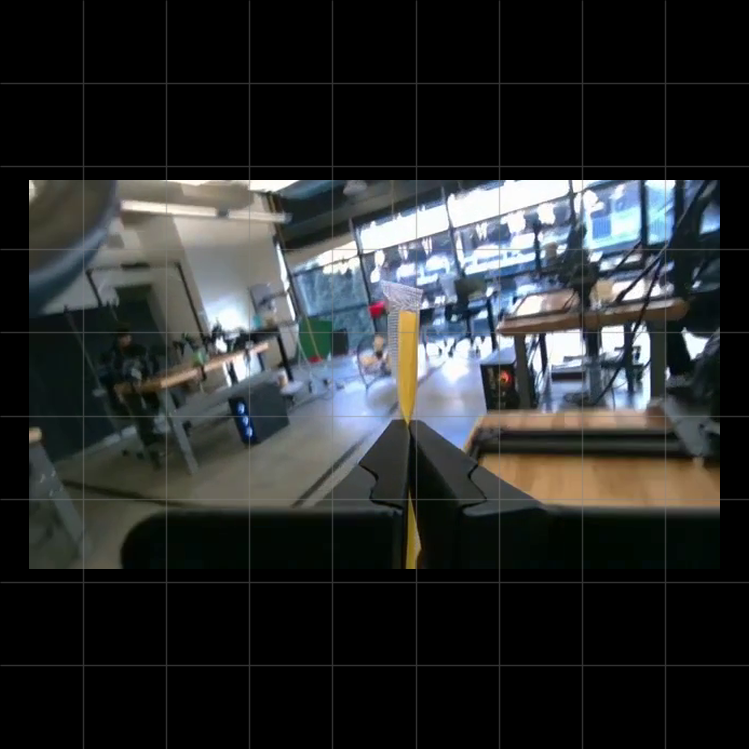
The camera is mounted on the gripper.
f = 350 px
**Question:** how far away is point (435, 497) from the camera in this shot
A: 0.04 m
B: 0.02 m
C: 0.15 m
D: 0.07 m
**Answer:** D: 0.07 m

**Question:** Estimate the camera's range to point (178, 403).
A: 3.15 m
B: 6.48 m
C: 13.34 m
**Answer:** A: 3.15 m

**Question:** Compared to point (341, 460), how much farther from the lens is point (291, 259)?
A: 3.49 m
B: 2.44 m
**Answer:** B: 2.44 m

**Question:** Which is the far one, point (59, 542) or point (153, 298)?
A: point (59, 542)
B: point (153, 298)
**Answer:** B: point (153, 298)

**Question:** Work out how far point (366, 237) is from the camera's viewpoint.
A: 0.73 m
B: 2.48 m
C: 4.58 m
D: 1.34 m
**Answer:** C: 4.58 m

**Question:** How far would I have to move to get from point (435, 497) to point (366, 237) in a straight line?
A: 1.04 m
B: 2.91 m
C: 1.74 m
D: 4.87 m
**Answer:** D: 4.87 m

